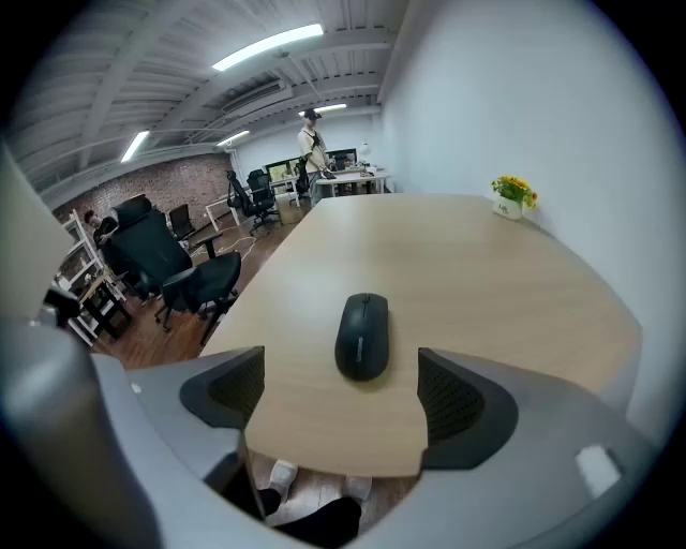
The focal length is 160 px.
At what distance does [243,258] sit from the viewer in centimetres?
216.1

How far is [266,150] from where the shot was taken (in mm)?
4634

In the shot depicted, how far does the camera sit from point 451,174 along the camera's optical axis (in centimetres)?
112.3

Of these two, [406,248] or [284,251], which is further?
[284,251]

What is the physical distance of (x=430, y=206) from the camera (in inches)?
23.35

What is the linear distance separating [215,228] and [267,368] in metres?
4.992

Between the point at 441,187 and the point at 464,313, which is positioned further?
the point at 441,187

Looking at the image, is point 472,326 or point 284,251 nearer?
point 472,326

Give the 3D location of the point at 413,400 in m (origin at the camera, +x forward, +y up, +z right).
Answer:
(0.128, -0.124, 0.069)

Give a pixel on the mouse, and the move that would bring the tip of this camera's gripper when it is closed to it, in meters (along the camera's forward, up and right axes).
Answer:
(361, 336), offset (0.050, -0.009, 0.026)

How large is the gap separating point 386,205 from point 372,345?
0.637m

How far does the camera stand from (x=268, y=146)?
4545 millimetres

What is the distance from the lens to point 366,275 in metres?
0.293

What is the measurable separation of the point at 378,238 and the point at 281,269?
25.0cm

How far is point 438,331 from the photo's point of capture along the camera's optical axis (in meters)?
0.183

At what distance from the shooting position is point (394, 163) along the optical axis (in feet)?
10.148

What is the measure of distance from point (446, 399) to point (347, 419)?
0.117 metres

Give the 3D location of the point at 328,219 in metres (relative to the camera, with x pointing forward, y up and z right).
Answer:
(0.579, 0.203, -0.053)
